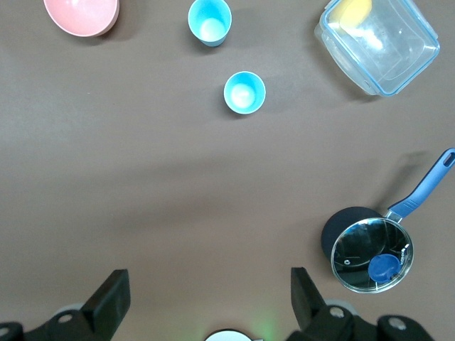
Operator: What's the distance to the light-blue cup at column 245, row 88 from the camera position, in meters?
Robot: Its depth is about 0.572 m.
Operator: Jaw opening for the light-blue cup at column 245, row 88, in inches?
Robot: roughly 3.3 in
